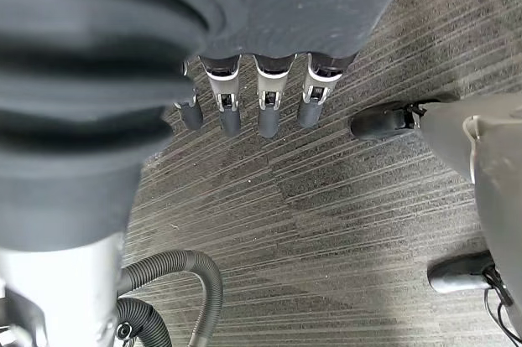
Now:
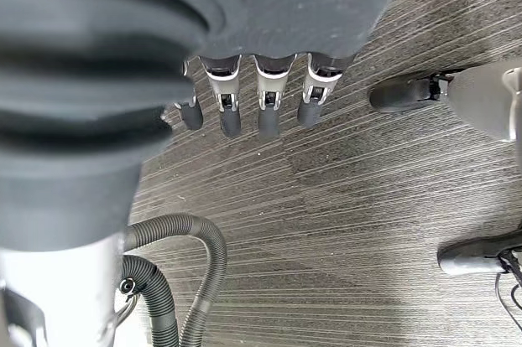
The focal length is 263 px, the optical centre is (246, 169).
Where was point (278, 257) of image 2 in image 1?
[273, 283]
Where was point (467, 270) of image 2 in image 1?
[456, 287]
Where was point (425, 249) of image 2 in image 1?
[415, 268]
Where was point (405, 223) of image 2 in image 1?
[394, 243]
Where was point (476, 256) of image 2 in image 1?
[462, 274]
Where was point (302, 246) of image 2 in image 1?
[297, 269]
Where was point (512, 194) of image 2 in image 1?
hidden
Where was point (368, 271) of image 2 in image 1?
[362, 292]
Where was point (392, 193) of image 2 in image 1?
[379, 214]
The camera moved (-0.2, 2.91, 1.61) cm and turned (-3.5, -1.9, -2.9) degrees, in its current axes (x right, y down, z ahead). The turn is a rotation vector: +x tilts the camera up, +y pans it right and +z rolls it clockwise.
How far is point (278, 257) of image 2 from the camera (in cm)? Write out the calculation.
Same point in image 1: (273, 283)
Lens distortion: small
Corrected for the turn = (273, 283) rotated by (3.5, 1.9, 2.9) degrees = (276, 266)
Disparity in y = 266 - 257 = 9 px, too small to triangulate
Estimated depth ≈ 74.0 cm
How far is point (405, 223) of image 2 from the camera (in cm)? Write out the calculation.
Same point in image 1: (394, 243)
Lens distortion: small
Corrected for the turn = (394, 243) rotated by (3.5, 1.9, 2.9) degrees = (400, 235)
Disparity in y = 235 - 223 = 12 px
Pixels from centre = 235 - 169 = 66 px
Depth = (focal length × move down - pixels from centre × move ahead) / disparity = (263 × 2.91 - 66 × 1.61) / 12 = (765.33 - 106.26) / 12 = 659.07 / 12 = 54.9 cm
